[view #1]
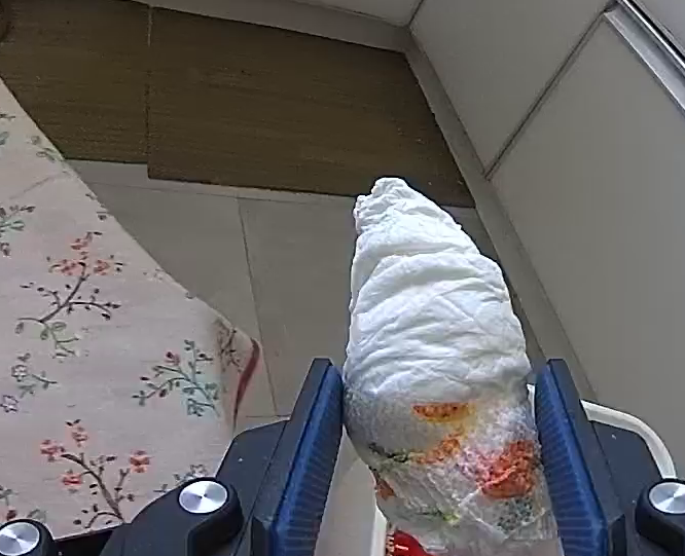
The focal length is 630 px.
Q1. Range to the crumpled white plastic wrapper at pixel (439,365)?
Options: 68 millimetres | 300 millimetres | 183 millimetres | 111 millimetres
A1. 111 millimetres

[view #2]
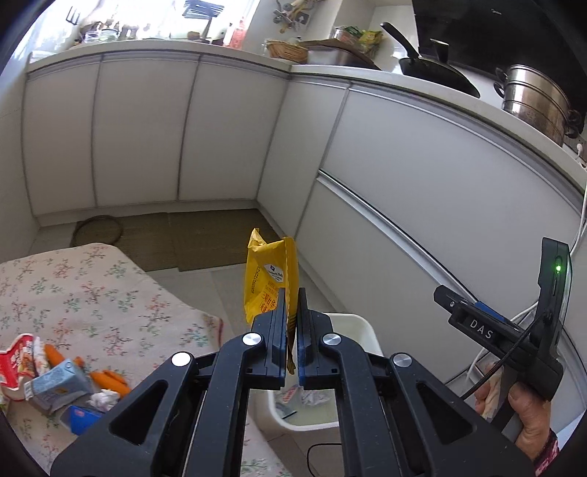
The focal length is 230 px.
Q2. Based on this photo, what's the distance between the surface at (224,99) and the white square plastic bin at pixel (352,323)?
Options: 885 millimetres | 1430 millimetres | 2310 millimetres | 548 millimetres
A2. 885 millimetres

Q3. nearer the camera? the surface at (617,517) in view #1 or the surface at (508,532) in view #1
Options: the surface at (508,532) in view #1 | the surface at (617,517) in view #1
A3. the surface at (617,517) in view #1

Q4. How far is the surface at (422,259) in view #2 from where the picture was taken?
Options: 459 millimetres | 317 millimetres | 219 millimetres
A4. 459 millimetres

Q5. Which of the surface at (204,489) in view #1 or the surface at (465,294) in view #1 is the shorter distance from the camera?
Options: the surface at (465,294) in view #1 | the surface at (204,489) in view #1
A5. the surface at (204,489) in view #1

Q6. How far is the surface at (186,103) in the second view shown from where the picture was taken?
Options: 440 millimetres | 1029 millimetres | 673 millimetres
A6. 673 millimetres

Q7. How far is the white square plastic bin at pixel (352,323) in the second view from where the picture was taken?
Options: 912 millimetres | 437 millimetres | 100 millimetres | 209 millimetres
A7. 437 millimetres

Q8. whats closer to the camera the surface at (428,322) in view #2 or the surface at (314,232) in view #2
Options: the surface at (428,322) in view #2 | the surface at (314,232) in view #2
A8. the surface at (428,322) in view #2

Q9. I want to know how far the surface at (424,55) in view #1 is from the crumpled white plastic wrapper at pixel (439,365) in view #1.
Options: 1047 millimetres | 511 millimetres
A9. 1047 millimetres

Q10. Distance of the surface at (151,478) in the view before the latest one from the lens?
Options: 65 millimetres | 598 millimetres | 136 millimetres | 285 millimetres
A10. 285 millimetres

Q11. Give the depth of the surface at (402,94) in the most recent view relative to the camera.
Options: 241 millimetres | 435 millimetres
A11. 435 millimetres

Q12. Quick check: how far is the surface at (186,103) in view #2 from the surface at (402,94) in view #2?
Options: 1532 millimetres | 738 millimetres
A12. 738 millimetres

